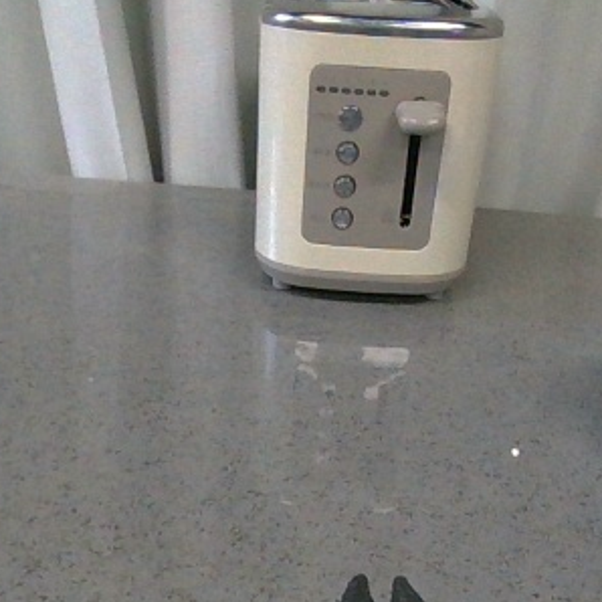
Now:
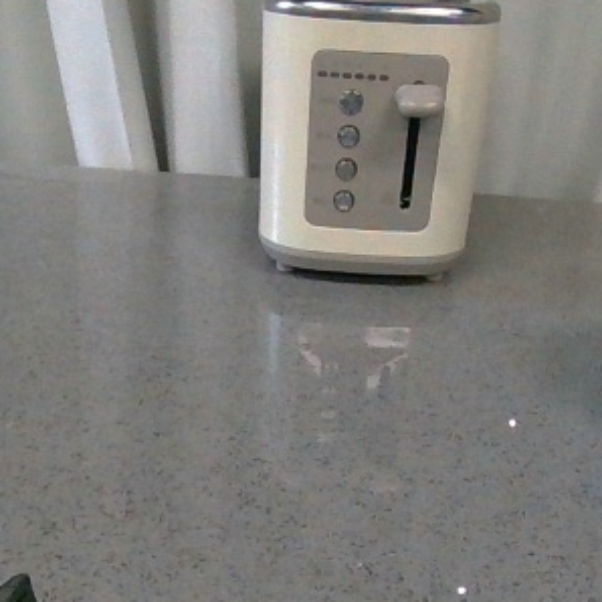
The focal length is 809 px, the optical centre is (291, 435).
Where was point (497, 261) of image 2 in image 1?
[498, 279]
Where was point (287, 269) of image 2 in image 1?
[284, 287]
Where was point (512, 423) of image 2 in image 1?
[514, 452]
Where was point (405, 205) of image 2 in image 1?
[404, 222]
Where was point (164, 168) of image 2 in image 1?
[159, 179]
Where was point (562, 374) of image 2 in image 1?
[566, 400]
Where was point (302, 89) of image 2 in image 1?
[299, 105]
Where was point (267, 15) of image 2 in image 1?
[264, 27]
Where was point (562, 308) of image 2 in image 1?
[565, 328]
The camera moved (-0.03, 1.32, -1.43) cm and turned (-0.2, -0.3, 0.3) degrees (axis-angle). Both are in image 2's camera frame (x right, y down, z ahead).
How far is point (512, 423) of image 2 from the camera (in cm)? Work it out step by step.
Match in image 1: (514, 452)
Lens distortion: small
With the camera's turn undone = (514, 452) rotated by (0.2, 0.3, -0.3) degrees = (519, 448)
Disparity in y = 448 - 423 = 25 px
Pixels from centre = 448 - 435 = 13 px
Depth = (focal length * move down - pixels from centre * move ahead) / disparity = (809 * 1.32 - 13 * (-1.43)) / 25 = (1067.88 - (-18.59)) / 25 = 1086.47 / 25 = 43.5 cm
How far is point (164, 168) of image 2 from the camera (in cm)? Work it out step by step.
Match in image 1: (159, 179)
Lens distortion: small
With the camera's turn undone = (159, 179) rotated by (0.2, 0.3, -0.3) degrees = (162, 177)
Disparity in y = 177 - 168 = 9 px, too small to triangulate
Estimated depth ~ 86.1 cm
